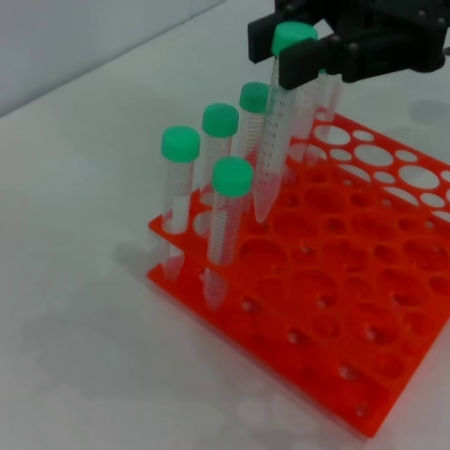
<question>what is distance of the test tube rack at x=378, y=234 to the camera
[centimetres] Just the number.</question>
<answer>38.0</answer>
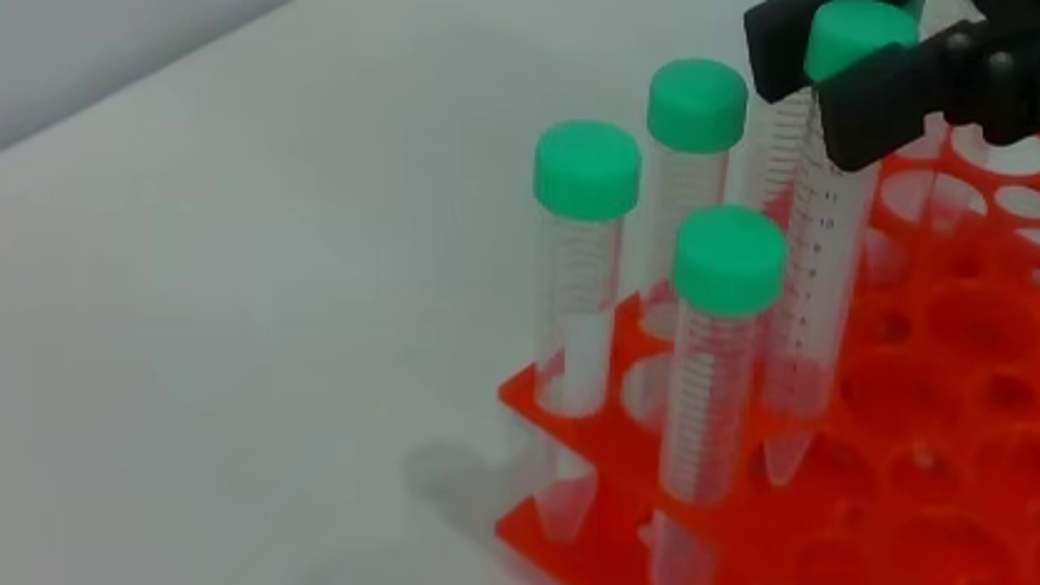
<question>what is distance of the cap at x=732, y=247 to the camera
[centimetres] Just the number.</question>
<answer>27.2</answer>
